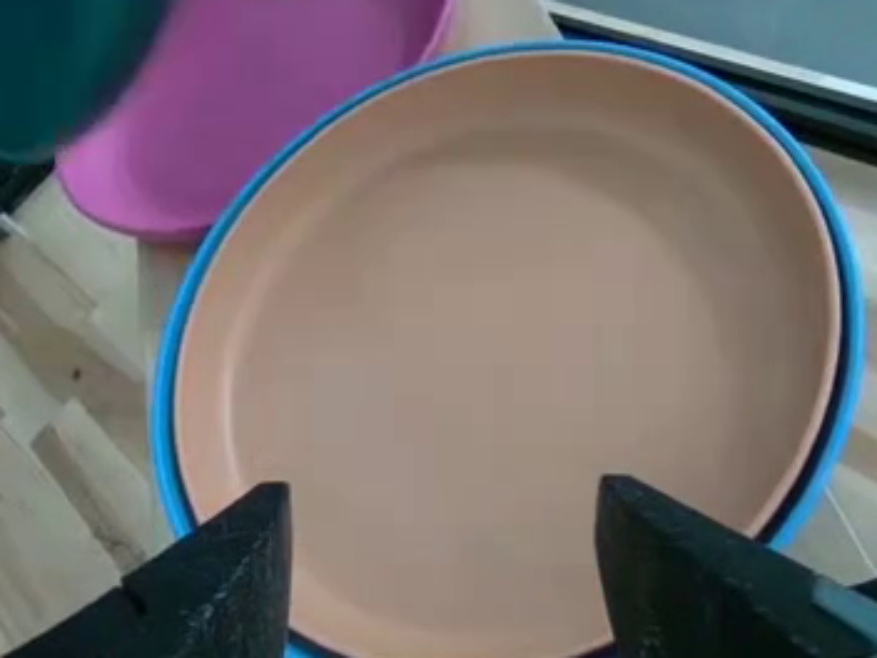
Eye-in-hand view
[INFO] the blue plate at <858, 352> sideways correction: Right by 98 mm
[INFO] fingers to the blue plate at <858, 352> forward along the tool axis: 73 mm
